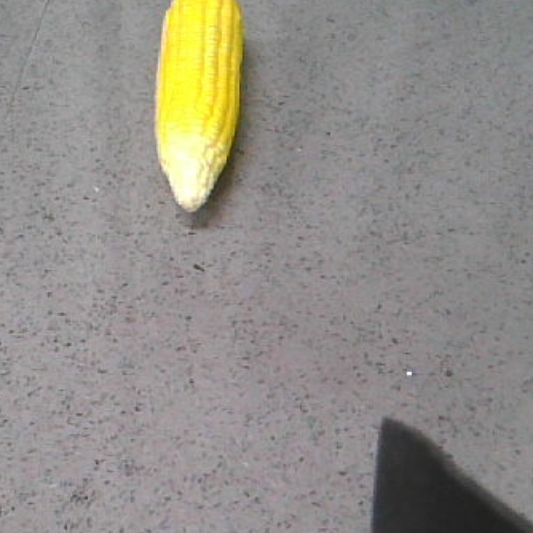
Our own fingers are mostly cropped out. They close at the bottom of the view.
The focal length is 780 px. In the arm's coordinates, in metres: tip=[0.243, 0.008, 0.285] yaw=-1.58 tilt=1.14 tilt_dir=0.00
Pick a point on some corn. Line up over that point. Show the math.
Corn: pixel (198, 88)
Where the gripper would land: below the picture
Error right in the picture ~ 0.011 m
Error up in the picture ~ 0.316 m
Picture right, in the arm's axes = (cos(yaw), sin(yaw)) = (cos(-1.58), sin(-1.58)) = (-0.009, -1.000)
Picture up, in the arm's axes = (-sin(yaw), cos(yaw)) = (1.000, -0.009)
Move = error right * picture right + error up * picture up = 0.011 * (-0.009, -1.000) + 0.316 * (1.000, -0.009) = (0.316, -0.014) m
Target = tip + move = (0.243, 0.008) + (0.316, -0.014) = (0.559, -0.006) m
Distance to move = sqrt(0.316**2 + (-0.014)**2) = 0.316 m
Lined up to begin with (within 0.02 m)? 0.316 >= 0.02, so no
